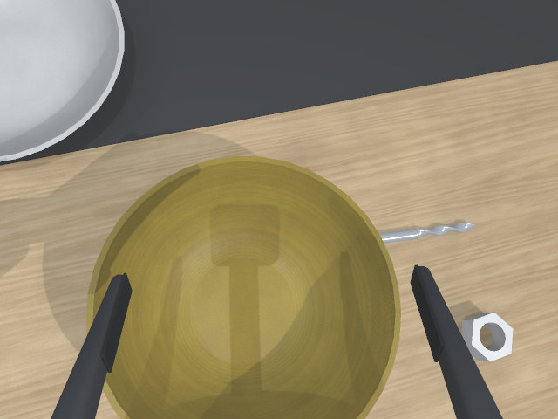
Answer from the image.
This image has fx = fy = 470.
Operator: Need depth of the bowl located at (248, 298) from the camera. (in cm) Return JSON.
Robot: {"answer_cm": 28.3}
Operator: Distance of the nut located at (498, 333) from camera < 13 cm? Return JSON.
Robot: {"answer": false}
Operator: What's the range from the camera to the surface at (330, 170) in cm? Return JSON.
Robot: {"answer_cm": 31.5}
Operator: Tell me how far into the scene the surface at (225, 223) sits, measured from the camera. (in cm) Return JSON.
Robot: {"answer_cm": 28.3}
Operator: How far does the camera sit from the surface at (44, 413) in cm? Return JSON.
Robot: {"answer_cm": 25.6}
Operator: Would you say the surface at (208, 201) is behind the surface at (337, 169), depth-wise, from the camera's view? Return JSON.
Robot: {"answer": false}
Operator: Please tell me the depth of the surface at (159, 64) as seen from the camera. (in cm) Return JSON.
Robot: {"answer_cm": 31.9}
